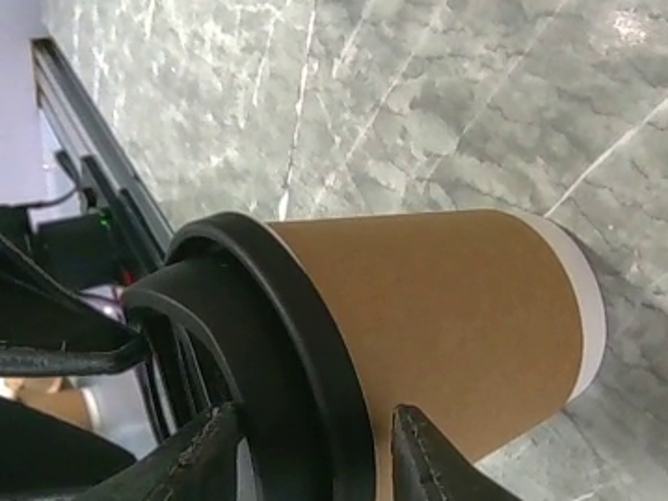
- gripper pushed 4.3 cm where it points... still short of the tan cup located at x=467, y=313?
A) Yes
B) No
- B
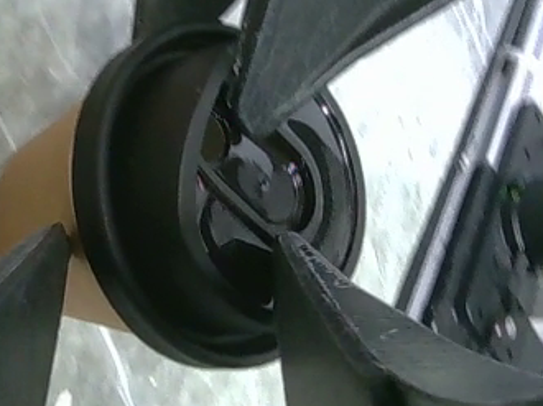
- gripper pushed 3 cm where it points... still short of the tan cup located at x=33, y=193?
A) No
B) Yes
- A
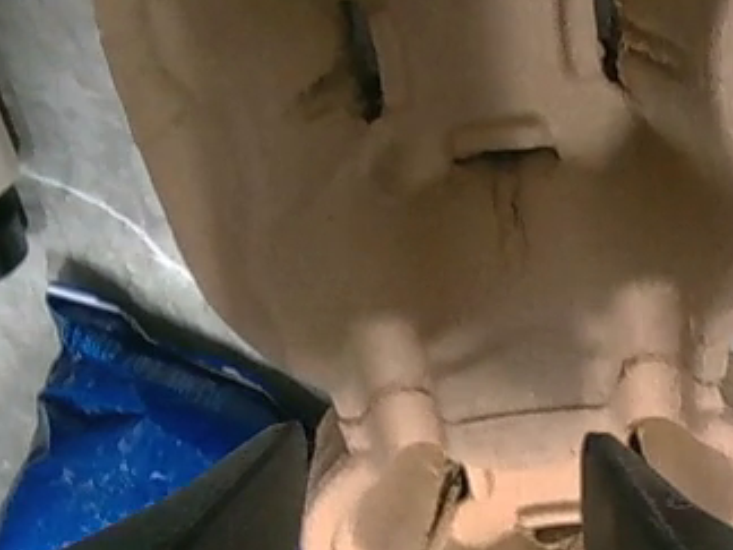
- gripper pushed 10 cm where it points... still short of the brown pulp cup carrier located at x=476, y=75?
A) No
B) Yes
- A
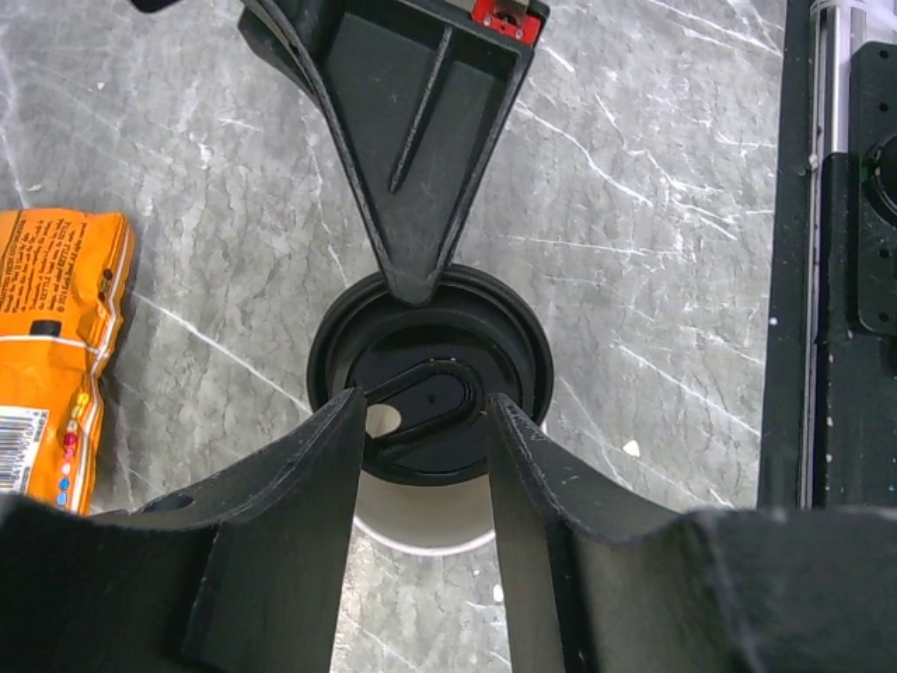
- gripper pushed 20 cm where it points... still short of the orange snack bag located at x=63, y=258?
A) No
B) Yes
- A
